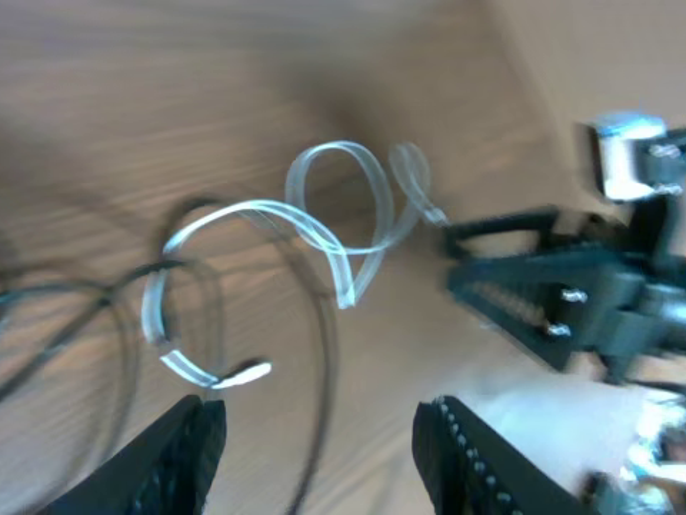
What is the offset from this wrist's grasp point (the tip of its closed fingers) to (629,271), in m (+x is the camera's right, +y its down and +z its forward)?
(0.142, -0.027, 0.132)

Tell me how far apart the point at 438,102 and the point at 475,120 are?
7.9 cm

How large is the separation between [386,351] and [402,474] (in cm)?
10.1

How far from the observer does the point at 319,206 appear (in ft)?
1.347

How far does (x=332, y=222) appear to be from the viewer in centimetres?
41.6

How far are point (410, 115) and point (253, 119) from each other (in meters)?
0.226

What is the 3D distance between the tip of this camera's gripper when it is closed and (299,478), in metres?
0.261

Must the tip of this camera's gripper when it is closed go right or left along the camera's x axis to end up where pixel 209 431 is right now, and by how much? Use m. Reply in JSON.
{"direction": "left", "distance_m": 0.023}

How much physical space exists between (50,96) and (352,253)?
0.257 metres

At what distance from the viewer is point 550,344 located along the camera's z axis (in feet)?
0.800

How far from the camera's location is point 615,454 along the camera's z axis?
634 mm

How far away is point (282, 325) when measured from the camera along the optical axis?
351 mm

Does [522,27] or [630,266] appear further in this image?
[522,27]

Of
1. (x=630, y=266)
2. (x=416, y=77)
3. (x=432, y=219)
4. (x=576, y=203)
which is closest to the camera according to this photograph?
(x=630, y=266)

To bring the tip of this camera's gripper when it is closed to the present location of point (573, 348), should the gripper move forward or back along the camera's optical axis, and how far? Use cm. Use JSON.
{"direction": "forward", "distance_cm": 14.4}

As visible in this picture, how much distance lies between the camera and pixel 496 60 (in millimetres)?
760

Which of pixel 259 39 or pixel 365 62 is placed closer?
pixel 259 39

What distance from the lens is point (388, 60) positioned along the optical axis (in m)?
0.548

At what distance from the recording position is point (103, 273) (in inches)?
10.90

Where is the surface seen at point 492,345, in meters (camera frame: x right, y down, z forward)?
(0.164, 0.097, 0.520)

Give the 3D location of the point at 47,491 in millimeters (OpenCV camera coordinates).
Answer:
(-152, 121, 230)

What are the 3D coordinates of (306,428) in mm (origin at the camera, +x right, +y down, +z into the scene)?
(-27, 125, 339)

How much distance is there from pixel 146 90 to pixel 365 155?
0.713 feet

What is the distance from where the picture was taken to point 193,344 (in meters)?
0.302

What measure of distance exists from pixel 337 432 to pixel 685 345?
0.230m

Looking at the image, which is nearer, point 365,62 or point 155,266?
point 155,266

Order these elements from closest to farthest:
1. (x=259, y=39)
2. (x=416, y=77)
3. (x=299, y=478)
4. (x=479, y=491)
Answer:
(x=479, y=491) → (x=299, y=478) → (x=259, y=39) → (x=416, y=77)
